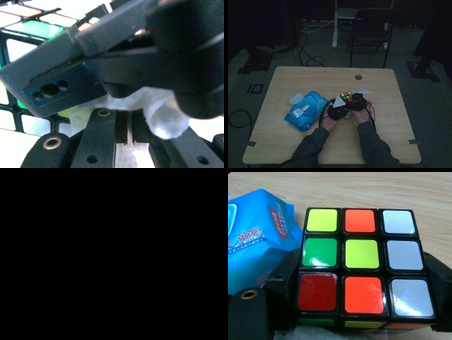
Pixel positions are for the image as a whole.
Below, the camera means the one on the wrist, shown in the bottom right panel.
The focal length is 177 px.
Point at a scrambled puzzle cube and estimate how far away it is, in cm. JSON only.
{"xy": [362, 256], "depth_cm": 8.0}
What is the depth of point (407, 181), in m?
0.27
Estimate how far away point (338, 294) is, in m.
0.07
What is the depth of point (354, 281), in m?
0.07
